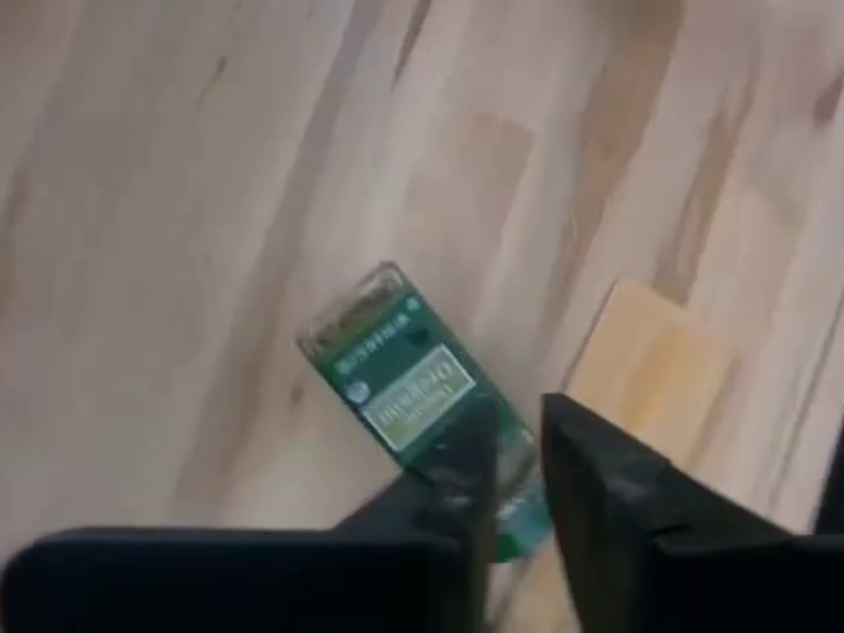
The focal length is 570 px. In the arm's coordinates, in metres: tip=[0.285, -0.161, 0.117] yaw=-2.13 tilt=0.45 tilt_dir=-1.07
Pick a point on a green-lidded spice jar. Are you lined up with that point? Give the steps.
Green-lidded spice jar: pixel (405, 373)
Where the gripper would land: (436, 390)
Gap right in the image ≈ -0.010 m
Gap up in the image ≈ 0.007 m
Image right, in the arm's axes = (cos(yaw), sin(yaw)) = (cos(-2.13), sin(-2.13)) = (-0.531, -0.848)
Image up, in the arm's axes = (-sin(yaw), cos(yaw)) = (0.848, -0.531)
Move = gap right × image right + gap up × image up = -0.010 × (-0.531, -0.848) + 0.007 × (0.848, -0.531) = (0.011, 0.005) m
Target = tip + move = (0.285, -0.161) + (0.011, 0.005) = (0.296, -0.156) m
Distance to move = √(0.011² + 0.005²) = 0.012 m
Lined up (within 0.02 m)? 0.012 < 0.02, so yes
